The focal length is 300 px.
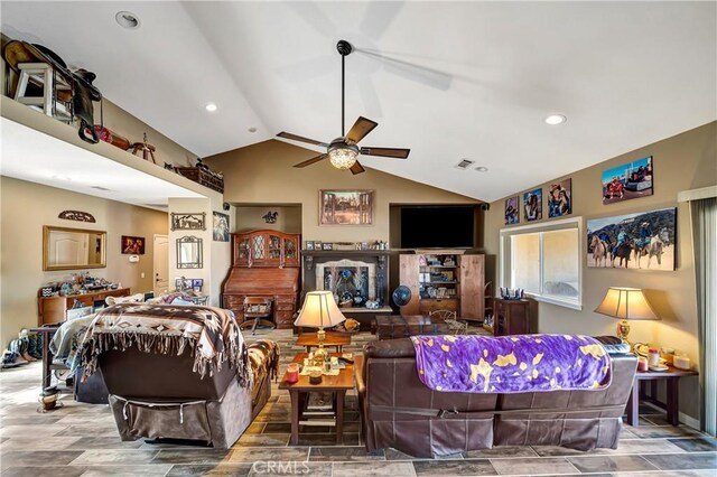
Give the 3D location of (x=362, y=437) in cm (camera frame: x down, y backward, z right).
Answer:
(167, -253, 3)

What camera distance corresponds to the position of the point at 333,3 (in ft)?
7.78

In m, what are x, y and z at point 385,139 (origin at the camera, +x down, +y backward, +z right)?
(-1.55, -4.69, 0.43)

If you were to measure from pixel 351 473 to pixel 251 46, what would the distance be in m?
3.94

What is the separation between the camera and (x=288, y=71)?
3490mm

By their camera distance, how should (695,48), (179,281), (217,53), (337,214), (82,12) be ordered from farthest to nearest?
(337,214) → (179,281) → (217,53) → (82,12) → (695,48)

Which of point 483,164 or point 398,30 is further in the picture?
point 483,164

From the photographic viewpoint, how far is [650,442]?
245 centimetres

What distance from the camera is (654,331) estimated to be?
300 cm

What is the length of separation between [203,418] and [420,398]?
5.31 feet

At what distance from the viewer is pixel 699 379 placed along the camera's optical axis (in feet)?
8.52

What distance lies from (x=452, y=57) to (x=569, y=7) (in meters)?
0.87

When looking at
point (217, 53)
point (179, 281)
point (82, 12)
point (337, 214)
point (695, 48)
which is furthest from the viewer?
point (337, 214)

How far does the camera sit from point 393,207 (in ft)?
24.2

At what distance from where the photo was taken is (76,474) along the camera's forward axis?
6.97 feet

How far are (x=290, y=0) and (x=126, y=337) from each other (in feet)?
9.29

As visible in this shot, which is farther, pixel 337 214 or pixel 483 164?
pixel 337 214

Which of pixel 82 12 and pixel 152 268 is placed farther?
pixel 152 268

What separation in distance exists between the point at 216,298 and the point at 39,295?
2.53 metres

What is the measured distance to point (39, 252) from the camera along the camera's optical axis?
4.61 metres

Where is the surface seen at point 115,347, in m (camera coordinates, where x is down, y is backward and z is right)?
(0.75, -2.07, -1.67)

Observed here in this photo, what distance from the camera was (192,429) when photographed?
7.41 ft

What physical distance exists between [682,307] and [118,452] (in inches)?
196
